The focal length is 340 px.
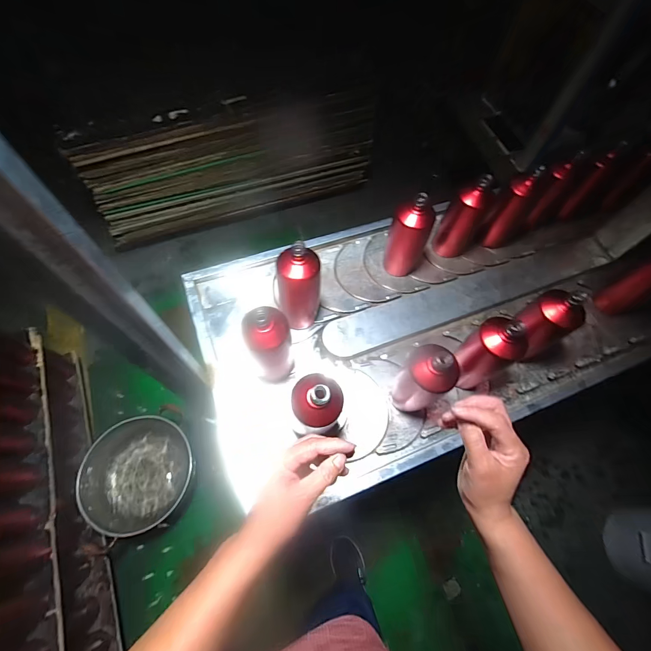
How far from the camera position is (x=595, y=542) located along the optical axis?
3.810 feet

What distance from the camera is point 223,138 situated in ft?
4.32

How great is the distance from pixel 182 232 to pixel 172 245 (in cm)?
7.8

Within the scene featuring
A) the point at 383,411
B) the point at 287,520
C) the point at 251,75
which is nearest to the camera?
the point at 287,520

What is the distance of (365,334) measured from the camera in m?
0.71

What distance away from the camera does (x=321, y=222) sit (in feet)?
5.19

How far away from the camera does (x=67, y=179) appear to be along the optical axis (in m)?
1.15

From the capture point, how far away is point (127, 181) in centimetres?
128.0

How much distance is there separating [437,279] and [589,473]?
110.9 centimetres

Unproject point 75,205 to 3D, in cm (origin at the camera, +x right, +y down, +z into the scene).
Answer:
(-89.0, -42.8, 120.7)

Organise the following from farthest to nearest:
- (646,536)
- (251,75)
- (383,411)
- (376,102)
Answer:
(376,102) > (251,75) > (646,536) > (383,411)

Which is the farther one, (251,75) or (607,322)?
(251,75)

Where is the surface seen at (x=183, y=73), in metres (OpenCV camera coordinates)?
(-0.468, -0.833, 1.119)

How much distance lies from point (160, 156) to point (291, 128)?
52.6 cm

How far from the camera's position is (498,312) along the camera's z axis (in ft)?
2.51

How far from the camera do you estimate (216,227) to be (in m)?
1.56

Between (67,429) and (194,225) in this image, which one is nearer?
(67,429)

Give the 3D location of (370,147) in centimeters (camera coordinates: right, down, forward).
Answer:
(19.8, -78.8, 149.8)

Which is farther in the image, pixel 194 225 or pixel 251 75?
pixel 194 225

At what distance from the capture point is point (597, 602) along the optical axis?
1.12m

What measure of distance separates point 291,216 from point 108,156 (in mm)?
725

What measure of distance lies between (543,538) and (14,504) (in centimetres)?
161.5

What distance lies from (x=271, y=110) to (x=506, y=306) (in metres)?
1.15
